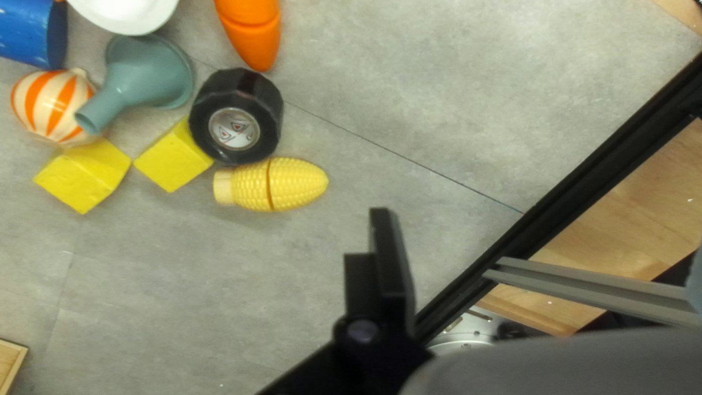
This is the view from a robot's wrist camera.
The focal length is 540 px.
For the point at [615, 392] and the point at [196, 246], which is farther from the camera?
the point at [196, 246]
Could you check if the point at [675, 20] is closer to the camera than 40 cm?
yes
In this image, which is closer: the point at [227, 208] or the point at [262, 340]?
the point at [227, 208]
Is the gap between the camera and the point at [685, 351] smaller than 4 cm?
no
Would you say the point at [99, 156] sits under 80 cm away from the camera?
yes
